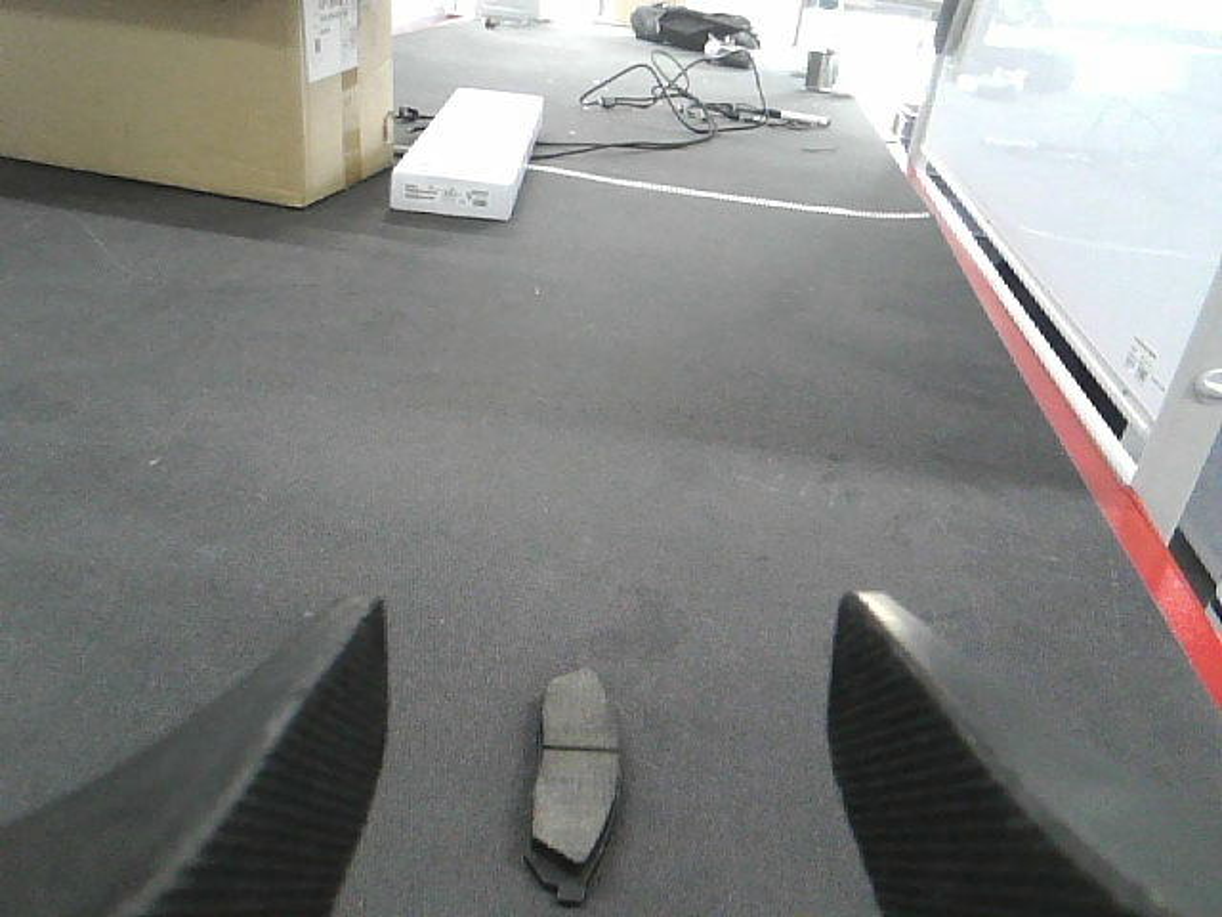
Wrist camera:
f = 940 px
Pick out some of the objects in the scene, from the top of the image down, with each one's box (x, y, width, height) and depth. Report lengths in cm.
1. brown cardboard box: [0, 0, 393, 206]; 101.4 cm
2. black cable: [395, 50, 416, 110]; 236.7 cm
3. white box: [390, 88, 154, 132]; 115.3 cm

